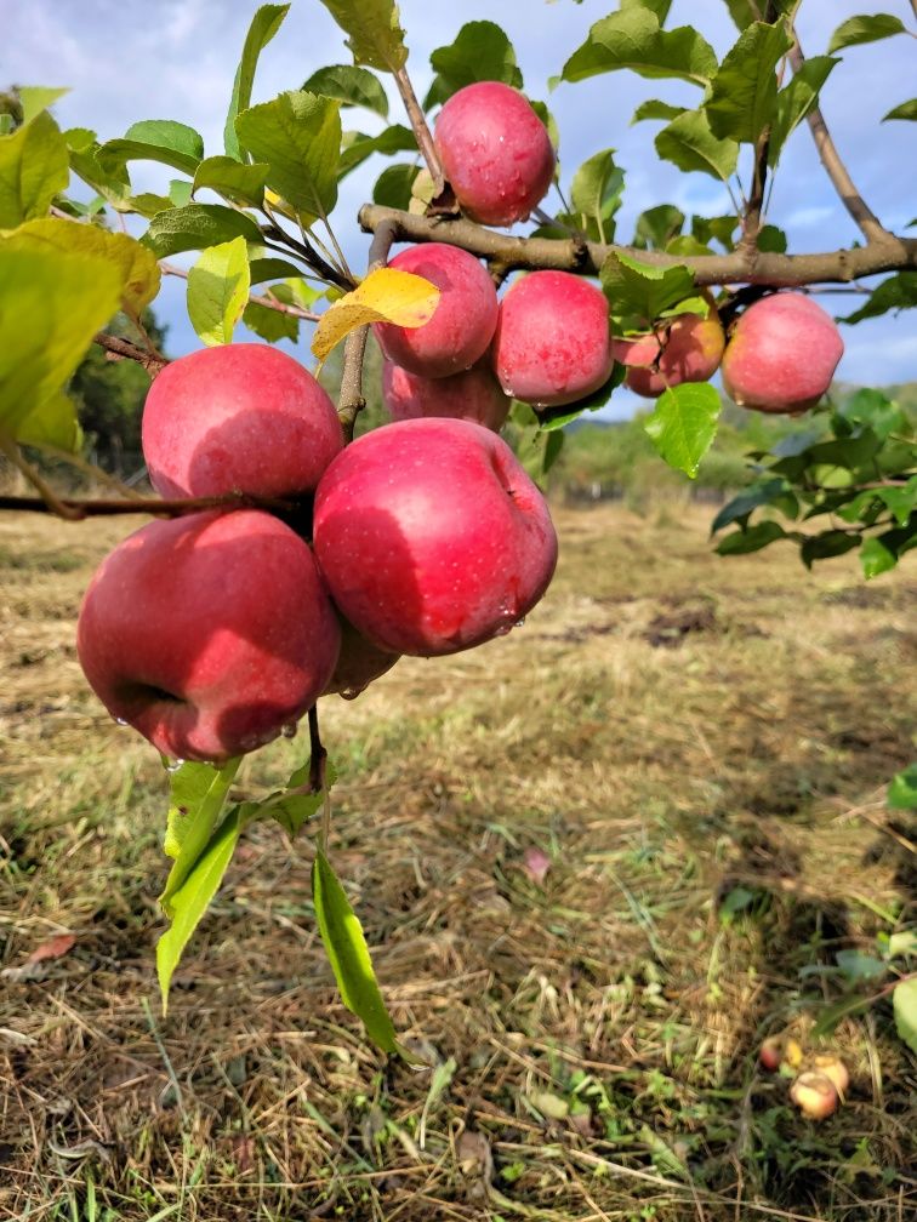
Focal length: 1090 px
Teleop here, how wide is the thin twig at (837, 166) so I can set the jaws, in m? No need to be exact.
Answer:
It measures about 0.01 meters.
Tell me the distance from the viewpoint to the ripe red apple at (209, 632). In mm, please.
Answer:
It's 345 millimeters away.
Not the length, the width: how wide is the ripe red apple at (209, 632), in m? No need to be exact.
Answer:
I'd say 0.08 meters.
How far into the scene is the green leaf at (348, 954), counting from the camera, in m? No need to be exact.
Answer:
The camera is 0.40 meters from the green leaf at (348, 954).
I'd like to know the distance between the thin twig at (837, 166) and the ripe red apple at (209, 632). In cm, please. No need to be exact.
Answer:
I get 53 centimeters.
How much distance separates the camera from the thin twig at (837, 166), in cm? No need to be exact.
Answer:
Looks like 67 centimeters.
